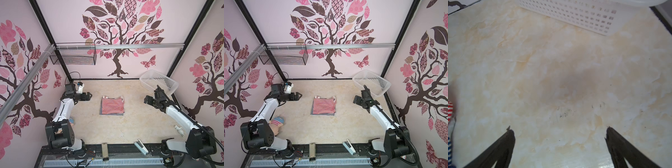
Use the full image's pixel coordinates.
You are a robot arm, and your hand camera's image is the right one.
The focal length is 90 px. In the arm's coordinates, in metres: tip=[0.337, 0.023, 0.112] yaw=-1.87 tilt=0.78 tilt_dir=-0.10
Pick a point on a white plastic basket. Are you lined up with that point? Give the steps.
White plastic basket: pixel (574, 15)
Where the gripper would land if lowered straight down: (568, 122)
Gap right in the picture: about 0.024 m
Gap up in the picture: about 0.195 m
Picture right, in the arm's axes = (cos(yaw), sin(yaw)) = (cos(-1.87), sin(-1.87)) = (-0.295, -0.956)
Picture up, in the arm's axes = (-sin(yaw), cos(yaw)) = (0.956, -0.295)
Move = gap right * picture right + gap up * picture up = 0.024 * (-0.295, -0.956) + 0.195 * (0.956, -0.295) = (0.179, -0.080) m
New position = tip + move = (0.337, 0.023) + (0.179, -0.080) = (0.516, -0.057) m
Length of the move = sqrt(0.179^2 + (-0.080)^2) = 0.196 m
Lined up (within 0.02 m)? 0.196 >= 0.02, so no
